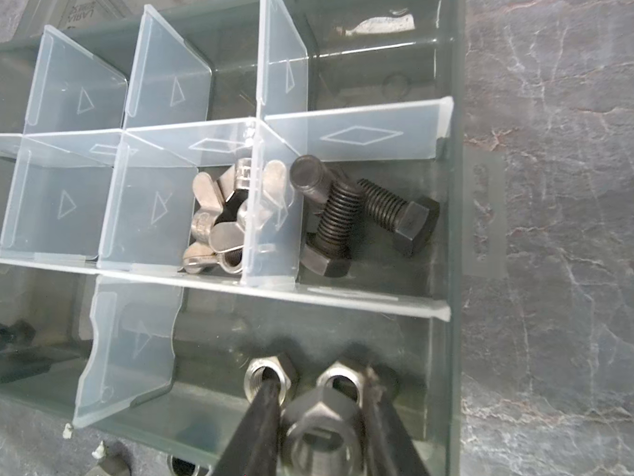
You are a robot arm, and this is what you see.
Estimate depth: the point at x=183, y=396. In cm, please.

18.1 cm.

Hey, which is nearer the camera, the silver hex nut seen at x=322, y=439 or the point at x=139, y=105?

The silver hex nut seen at x=322, y=439.

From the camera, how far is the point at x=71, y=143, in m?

0.173 m.

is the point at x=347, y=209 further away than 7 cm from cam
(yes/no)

Yes.

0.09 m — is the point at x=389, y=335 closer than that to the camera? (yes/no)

No.

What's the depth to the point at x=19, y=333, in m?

0.236 m.

